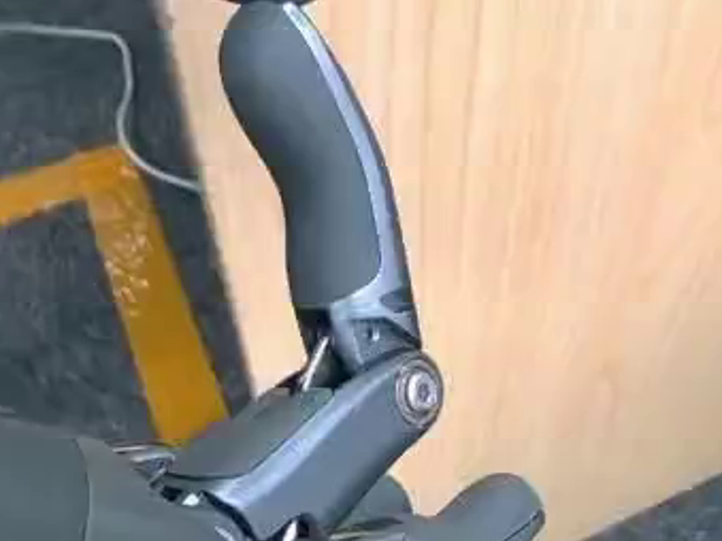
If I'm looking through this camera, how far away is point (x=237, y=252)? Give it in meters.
Roughly 0.297 m from the viewpoint.
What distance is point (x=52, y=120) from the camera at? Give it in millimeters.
Around 1005 mm.
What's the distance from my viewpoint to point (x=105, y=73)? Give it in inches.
41.5 in, roughly.
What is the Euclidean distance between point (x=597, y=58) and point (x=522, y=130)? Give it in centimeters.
Best guess: 3.3 cm.
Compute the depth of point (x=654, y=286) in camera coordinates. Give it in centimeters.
44.0 cm, roughly.
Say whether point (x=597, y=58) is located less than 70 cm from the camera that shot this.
yes
